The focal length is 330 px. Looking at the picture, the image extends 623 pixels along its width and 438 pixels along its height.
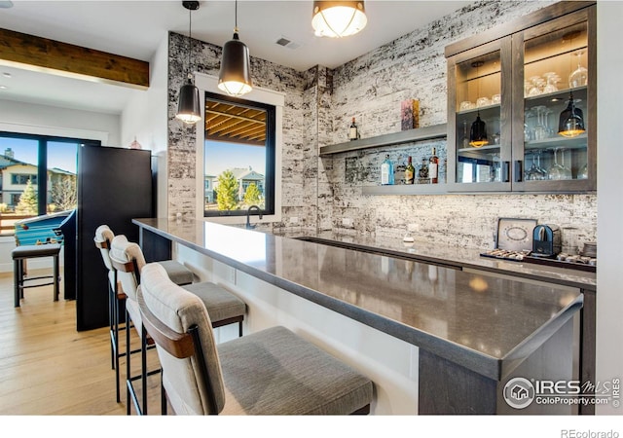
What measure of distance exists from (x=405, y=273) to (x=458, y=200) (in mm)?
2160

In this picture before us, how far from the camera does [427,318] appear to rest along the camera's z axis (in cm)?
64

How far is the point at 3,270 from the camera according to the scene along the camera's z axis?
5.67m

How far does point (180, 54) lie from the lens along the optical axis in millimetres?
3350

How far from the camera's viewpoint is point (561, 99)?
2.04 m

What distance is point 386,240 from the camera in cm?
321

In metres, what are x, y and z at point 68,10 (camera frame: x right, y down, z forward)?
(-2.11, -1.81, 2.90)

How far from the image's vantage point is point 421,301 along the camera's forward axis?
0.74 m

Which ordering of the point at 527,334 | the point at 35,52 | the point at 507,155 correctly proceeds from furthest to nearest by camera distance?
the point at 35,52
the point at 507,155
the point at 527,334

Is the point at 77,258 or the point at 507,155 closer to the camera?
the point at 507,155

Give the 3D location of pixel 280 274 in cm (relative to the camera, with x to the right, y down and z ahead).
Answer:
(-9, 16, 96)

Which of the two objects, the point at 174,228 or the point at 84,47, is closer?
the point at 174,228

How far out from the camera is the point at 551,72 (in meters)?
2.09

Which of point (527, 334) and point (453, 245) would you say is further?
point (453, 245)

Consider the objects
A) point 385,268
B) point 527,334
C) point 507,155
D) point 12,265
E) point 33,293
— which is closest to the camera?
point 527,334

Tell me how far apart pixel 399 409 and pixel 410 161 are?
8.61 feet

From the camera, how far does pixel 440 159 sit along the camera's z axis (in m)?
3.03

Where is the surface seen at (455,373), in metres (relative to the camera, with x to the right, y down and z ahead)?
(0.25, 0.27, 0.58)

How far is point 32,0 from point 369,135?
3.22 meters

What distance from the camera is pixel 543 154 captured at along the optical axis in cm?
212

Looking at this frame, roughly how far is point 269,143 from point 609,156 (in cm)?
338

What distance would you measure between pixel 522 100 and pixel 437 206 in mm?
1149

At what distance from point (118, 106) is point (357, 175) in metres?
4.68
